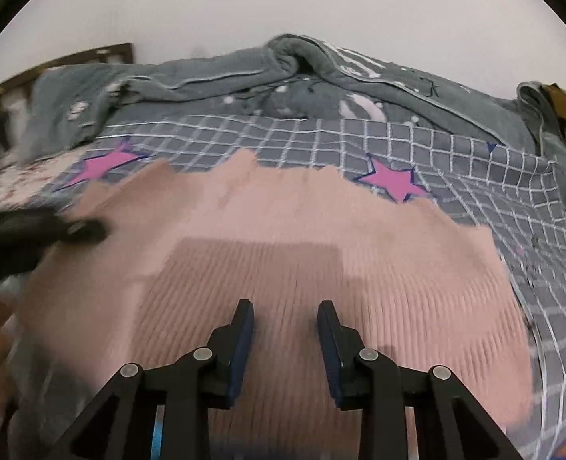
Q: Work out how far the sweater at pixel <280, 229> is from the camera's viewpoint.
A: 18.4 cm
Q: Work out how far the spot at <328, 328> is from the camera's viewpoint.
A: 9.4 cm
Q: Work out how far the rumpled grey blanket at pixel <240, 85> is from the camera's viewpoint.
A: 44.2 cm
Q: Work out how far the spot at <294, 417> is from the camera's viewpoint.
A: 8.0 cm
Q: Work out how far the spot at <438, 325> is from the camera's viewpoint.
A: 10.8 cm
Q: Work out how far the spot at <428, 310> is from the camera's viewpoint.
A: 11.7 cm
